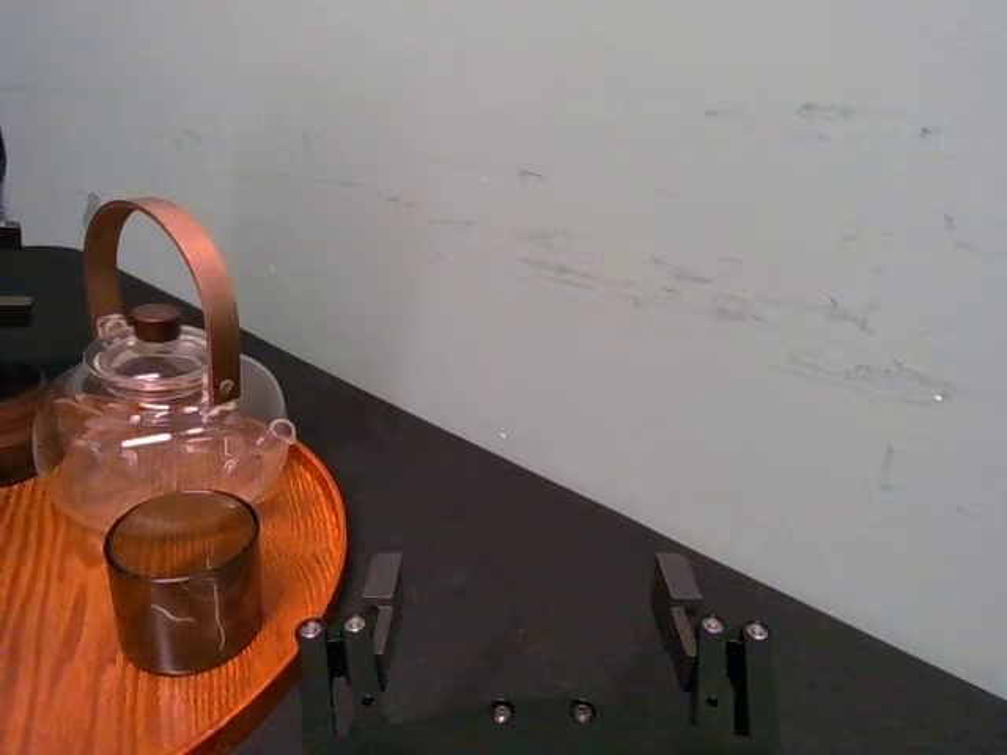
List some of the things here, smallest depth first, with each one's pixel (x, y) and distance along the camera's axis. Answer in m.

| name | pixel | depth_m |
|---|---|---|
| round wooden tray | [68, 686] | 0.278 |
| brown glass cup | [183, 567] | 0.336 |
| clear glass teapot | [156, 405] | 0.345 |

